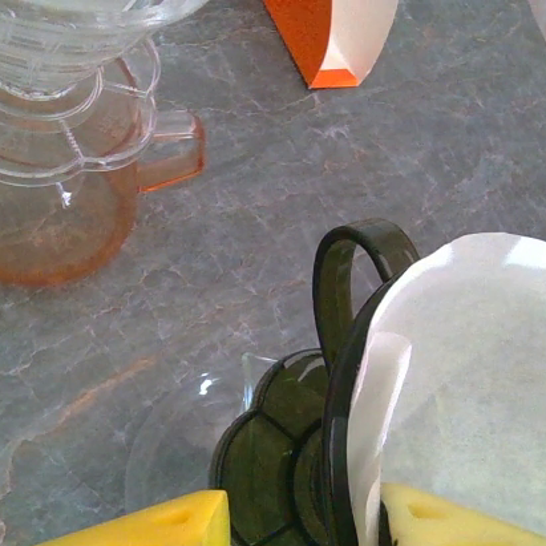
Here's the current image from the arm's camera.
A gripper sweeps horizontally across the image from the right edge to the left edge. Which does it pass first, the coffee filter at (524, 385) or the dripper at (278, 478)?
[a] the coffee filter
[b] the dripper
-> [a]
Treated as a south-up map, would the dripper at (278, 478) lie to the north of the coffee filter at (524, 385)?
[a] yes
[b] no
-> [a]
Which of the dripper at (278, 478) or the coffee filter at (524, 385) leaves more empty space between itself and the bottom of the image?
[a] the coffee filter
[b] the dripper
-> [a]
